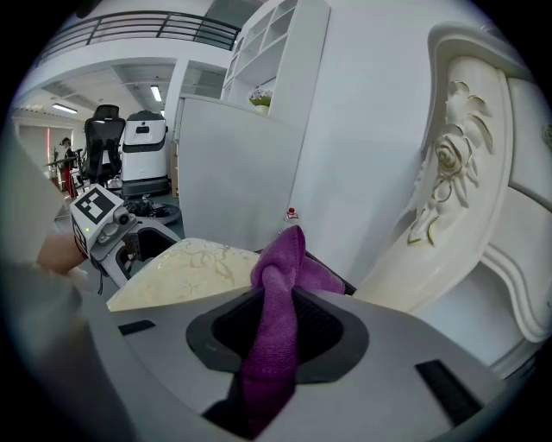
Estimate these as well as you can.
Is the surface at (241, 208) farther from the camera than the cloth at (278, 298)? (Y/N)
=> Y
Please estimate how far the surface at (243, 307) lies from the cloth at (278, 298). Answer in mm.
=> 33 mm
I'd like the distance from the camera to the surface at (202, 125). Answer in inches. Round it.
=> 14 in
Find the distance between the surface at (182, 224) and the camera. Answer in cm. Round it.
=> 91 cm
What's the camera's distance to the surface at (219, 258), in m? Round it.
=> 0.15 m
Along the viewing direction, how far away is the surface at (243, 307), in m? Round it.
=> 0.07 m
